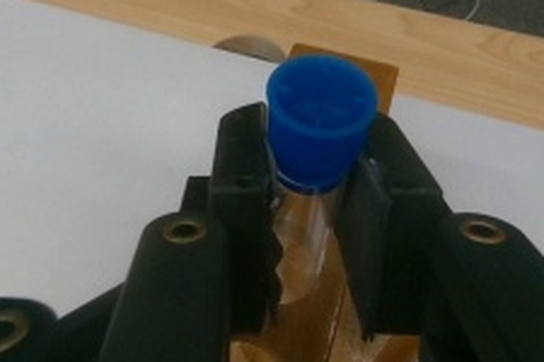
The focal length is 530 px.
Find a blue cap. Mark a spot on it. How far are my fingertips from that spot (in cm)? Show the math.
Where the fingertips would meet: at (292, 153), depth ≈ 11.2 cm
Blue cap: at (320, 92), depth ≈ 8.3 cm
Forward = object depth - fingertip depth = 8.3 - 11.2 = -2.9 cm
Right of the fingertips ≈ 0.2 cm
Down from the fingertips ≈ -1.1 cm
Distance = sqrt(forward^2 + right^2 + down^2) = sqrt((-2.9)^2 + 0.2^2 + (-1.1)^2) = 3.1 cm
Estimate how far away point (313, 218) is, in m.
0.090
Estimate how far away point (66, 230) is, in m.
0.225
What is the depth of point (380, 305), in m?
0.080
